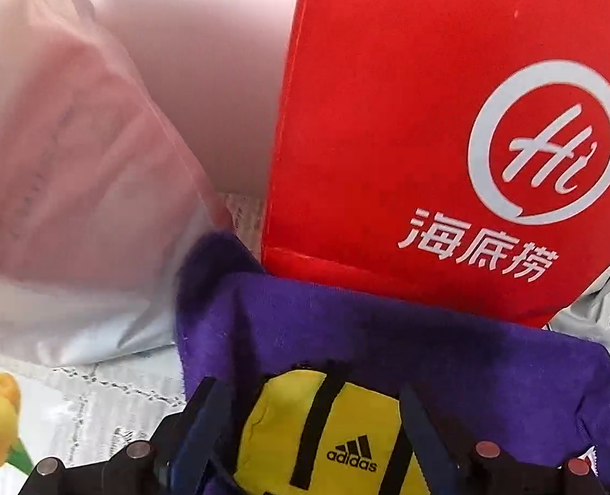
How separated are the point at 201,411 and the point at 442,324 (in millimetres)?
156

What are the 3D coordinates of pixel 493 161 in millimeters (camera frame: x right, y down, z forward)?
(77, -38, 120)

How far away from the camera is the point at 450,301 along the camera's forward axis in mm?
190

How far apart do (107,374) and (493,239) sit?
0.736 ft

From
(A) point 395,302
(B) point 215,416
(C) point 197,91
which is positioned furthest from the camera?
(C) point 197,91

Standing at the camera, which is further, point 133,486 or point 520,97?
point 520,97

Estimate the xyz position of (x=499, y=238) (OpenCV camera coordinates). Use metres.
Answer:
(0.098, -0.008, 0.150)

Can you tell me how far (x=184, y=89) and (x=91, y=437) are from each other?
0.23 m

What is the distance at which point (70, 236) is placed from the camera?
0.306 ft

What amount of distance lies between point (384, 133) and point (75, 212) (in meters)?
0.11

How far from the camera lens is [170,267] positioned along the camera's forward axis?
0.514 feet

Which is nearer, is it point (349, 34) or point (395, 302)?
point (349, 34)

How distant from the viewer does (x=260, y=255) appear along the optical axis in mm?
187

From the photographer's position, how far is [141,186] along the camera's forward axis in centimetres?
12.1

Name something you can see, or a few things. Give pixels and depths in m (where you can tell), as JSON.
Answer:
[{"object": "white plastic bag", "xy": [20, 166]}, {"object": "purple towel", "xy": [373, 345], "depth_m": 0.186}]

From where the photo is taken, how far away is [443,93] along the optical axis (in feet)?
0.34

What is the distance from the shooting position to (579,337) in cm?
21.8

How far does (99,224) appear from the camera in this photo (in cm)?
10.5
